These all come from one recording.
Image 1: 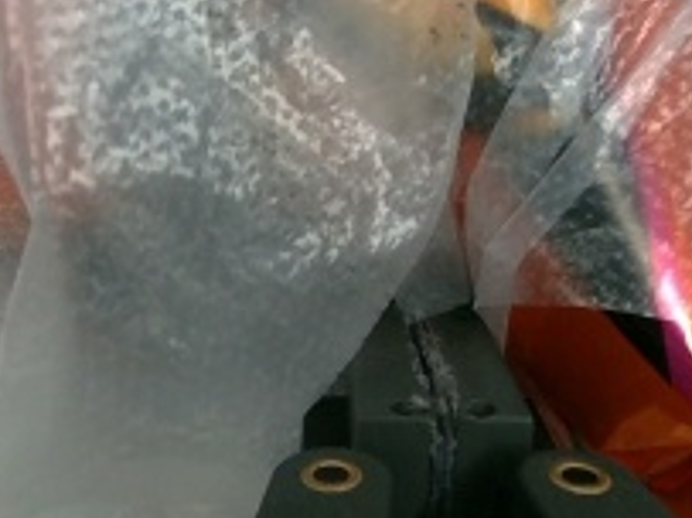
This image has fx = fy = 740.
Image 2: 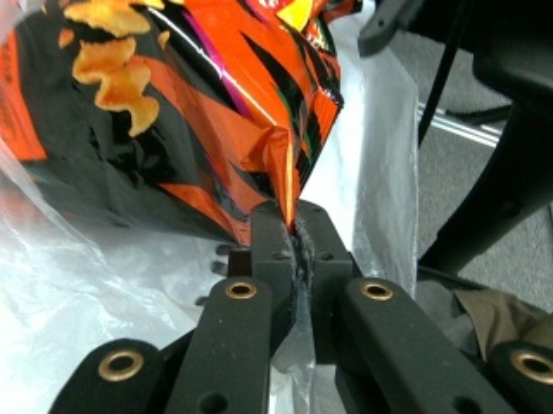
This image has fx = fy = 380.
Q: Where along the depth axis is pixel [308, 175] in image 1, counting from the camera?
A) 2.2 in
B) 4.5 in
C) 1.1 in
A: B
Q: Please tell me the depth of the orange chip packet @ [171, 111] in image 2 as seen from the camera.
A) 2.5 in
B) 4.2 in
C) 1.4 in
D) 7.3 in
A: B
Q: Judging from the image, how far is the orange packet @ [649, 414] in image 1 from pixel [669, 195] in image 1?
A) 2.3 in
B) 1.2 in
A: B
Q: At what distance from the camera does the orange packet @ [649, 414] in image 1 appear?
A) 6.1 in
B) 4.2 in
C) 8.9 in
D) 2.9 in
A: B
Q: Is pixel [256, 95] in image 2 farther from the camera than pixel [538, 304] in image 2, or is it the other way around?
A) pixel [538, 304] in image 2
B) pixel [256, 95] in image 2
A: A
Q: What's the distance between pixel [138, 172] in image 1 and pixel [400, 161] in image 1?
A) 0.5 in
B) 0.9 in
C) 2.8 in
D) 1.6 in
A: D
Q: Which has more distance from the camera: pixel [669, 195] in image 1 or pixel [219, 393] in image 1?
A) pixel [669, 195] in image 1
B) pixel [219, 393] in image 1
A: B
